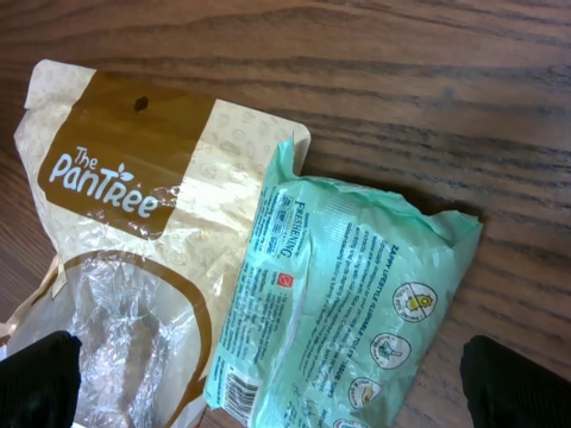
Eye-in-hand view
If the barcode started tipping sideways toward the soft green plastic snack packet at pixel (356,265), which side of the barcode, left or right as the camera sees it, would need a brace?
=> right
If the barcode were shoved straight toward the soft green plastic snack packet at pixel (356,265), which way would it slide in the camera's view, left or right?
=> right
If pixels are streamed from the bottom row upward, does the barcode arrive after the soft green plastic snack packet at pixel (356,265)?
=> no
